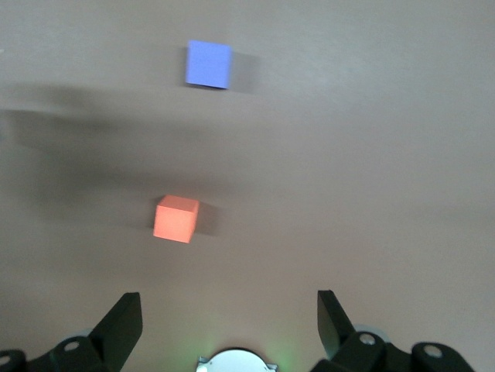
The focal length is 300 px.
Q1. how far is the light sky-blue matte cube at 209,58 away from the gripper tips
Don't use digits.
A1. Thirty-eight centimetres

